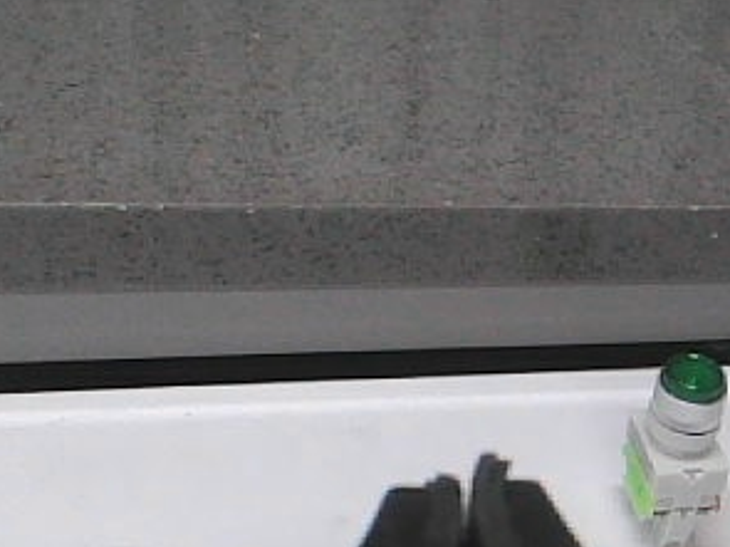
Input: Depth comparison between the spot at pixel (x=70, y=209) and the spot at pixel (x=661, y=325): which is farther? Answer in JSON.
Output: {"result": "spot at pixel (x=661, y=325)"}
Input: Depth to the spot at pixel (x=723, y=152), please. (in inches) Answer in JSON.
Output: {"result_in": 22}
Input: From the camera, how far is the spot at pixel (x=347, y=365)? (in inches) Answer in JSON.
Output: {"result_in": 22}
Input: Is the gap between the camera and the spot at pixel (x=538, y=137) smaller than 10 in? Answer in JSON.
Output: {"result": false}
Input: Camera distance of the spot at pixel (x=654, y=199)? (in inches) Answer in JSON.
Output: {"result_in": 20}
